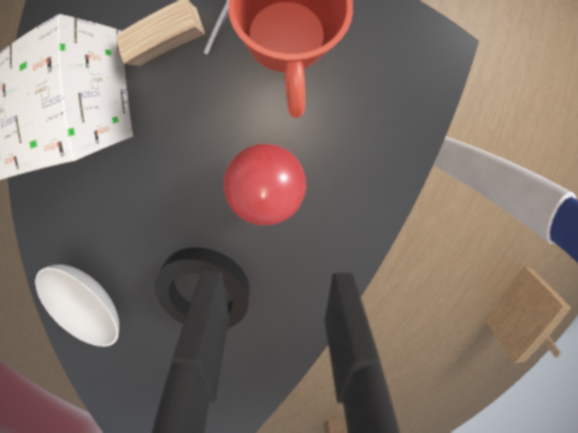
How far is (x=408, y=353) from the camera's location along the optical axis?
1.747 meters

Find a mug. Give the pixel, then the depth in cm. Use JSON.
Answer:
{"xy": [290, 36], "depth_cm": 19.4}

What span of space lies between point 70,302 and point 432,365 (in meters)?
2.513

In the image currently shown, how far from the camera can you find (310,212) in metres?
0.270

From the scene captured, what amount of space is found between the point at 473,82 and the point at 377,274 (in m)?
1.100

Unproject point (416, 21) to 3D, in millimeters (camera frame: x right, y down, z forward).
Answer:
(120, -182, 188)

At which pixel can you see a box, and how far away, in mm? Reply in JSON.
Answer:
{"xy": [49, 98], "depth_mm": 122}

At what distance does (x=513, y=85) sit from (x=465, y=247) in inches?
37.11

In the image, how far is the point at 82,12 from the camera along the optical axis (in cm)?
16.2

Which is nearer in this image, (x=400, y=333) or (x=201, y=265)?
(x=201, y=265)

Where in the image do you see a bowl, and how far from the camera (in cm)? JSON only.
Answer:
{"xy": [78, 304], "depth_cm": 32.0}

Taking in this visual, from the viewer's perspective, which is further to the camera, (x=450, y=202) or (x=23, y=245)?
(x=450, y=202)

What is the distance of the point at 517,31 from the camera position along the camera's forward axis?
808 mm

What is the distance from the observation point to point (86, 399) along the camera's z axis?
20.00 inches

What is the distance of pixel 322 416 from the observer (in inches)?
86.13

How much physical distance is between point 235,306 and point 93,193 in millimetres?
209

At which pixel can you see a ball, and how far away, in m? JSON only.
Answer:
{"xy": [264, 184], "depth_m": 0.187}

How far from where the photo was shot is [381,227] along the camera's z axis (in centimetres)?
28.1

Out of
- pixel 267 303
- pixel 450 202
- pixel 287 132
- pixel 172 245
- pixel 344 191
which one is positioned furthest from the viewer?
pixel 450 202

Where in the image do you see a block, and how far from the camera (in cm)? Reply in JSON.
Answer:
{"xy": [159, 33], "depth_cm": 16.3}

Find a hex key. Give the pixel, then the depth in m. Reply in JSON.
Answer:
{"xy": [217, 29], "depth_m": 0.186}

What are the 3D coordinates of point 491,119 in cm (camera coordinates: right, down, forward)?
(101.0, -47.8, 102.5)

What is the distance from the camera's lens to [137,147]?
232 millimetres
